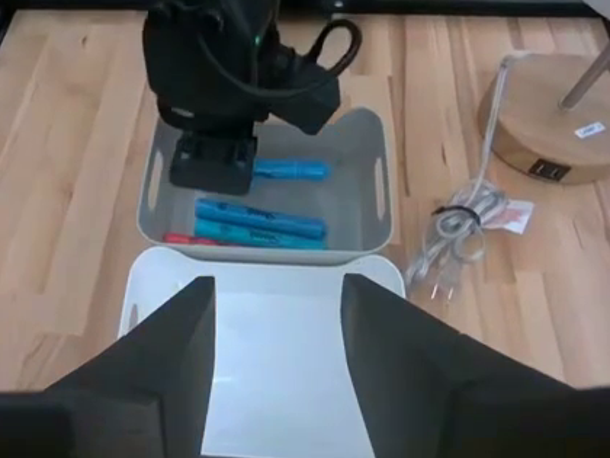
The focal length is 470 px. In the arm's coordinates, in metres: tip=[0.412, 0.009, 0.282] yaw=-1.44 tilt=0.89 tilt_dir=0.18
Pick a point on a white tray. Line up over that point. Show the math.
White tray: at (270, 371)
Spot straight below the gripper: (275, 429)
Offset right in the image ≈ -0.001 m
Offset up in the image ≈ 0.043 m
Image right, in the arm's axes = (cos(yaw), sin(yaw)) = (cos(-1.44), sin(-1.44)) = (0.130, -0.991)
Image up, in the arm's axes = (-sin(yaw), cos(yaw)) = (0.991, 0.130)
Move = offset right × image right + offset up × image up = -0.001 × (0.130, -0.991) + 0.043 × (0.991, 0.130) = (0.042, 0.007) m
Goal = tip + move = (0.412, 0.009) + (0.042, 0.007) = (0.454, 0.016) m
Distance to move = √(0.042² + 0.007²) = 0.043 m
Already lined up (within 0.02 m)? 0.043 ≥ 0.02, so no
